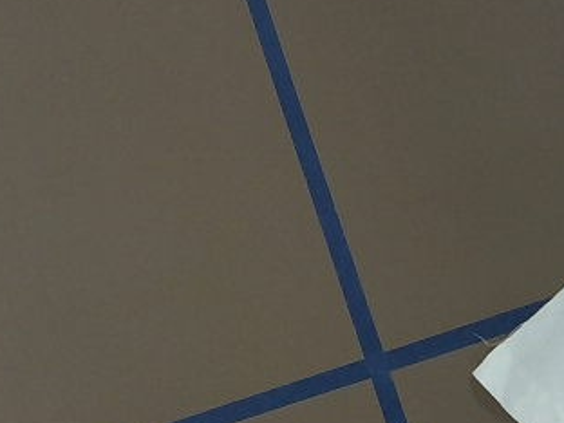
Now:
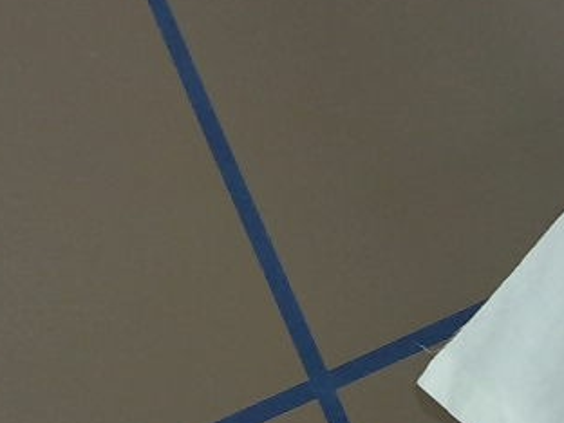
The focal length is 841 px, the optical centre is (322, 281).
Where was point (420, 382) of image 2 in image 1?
[476, 373]
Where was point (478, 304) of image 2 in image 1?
[541, 302]
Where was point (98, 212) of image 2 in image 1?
[169, 170]
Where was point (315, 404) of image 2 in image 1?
[368, 383]
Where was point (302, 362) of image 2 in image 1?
[359, 340]
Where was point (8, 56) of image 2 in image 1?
[91, 3]
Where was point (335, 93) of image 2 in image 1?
[418, 72]
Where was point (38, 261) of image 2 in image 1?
[106, 213]
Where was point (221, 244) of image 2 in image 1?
[289, 215]
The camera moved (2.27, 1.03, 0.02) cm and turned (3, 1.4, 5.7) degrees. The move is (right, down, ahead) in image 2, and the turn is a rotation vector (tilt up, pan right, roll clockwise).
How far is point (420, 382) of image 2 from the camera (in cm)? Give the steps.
Match in image 1: (476, 373)
Lens distortion: small
Corrected for the turn = (476, 373) rotated by (-3, -1.4, -5.7) degrees = (466, 402)
Disparity in x = 466 - 420 = 46 px
Pixels from centre = 466 - 322 = 144 px
Depth = (focal length · move right - pixels from centre · move ahead) / disparity = (841 · 2.27 - 144 · 0.02) / 46 = (1909.07 - 2.88) / 46 = 1906.19 / 46 = 41.4 cm
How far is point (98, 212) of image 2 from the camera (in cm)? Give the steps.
Match in image 1: (169, 170)
Lens distortion: small
Corrected for the turn = (169, 170) rotated by (-3, -1.4, -5.7) degrees = (140, 231)
Disparity in x = 140 - 98 = 42 px
Pixels from centre = 140 - 322 = -182 px
Depth = (focal length · move right - pixels from centre · move ahead) / disparity = (841 · 2.27 - (-182) · 0.02) / 42 = (1909.07 - (-3.64)) / 42 = 1912.71 / 42 = 45.5 cm
